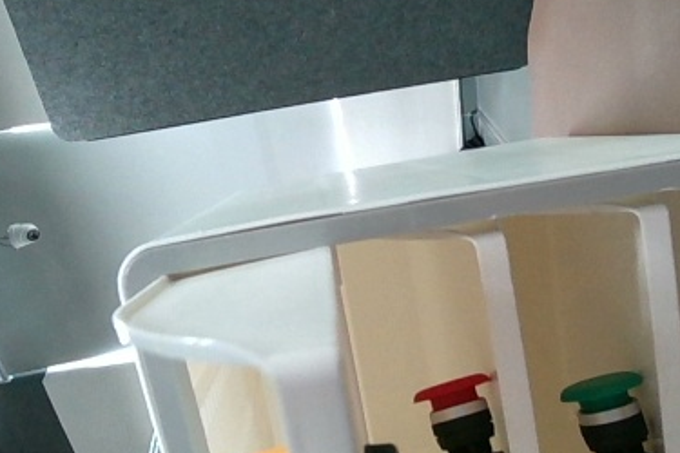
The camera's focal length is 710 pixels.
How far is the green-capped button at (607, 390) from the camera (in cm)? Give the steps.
Real size ≈ 3.4 cm
Opposite edges: (566, 401), (640, 383)
Size in pixels = sqrt((640 - 566)^2 + (401 - 383)^2) = 76 px
Distance = focal length * real size / size in pixels = 710 * 3.4 / 76 = 31.8 cm
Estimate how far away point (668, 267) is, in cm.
28.0
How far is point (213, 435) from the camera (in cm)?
27.3
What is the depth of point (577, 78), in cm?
57.4
